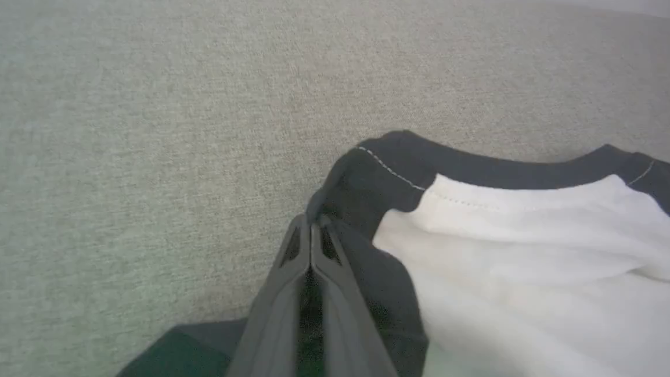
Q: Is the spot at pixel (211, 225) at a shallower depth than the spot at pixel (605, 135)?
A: yep
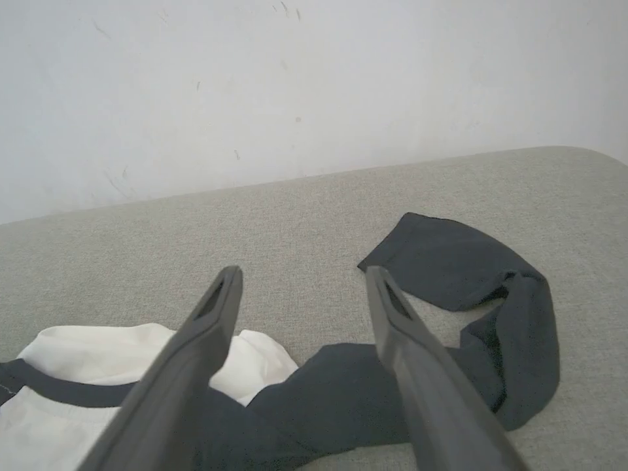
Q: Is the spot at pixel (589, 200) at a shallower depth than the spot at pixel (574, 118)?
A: yep
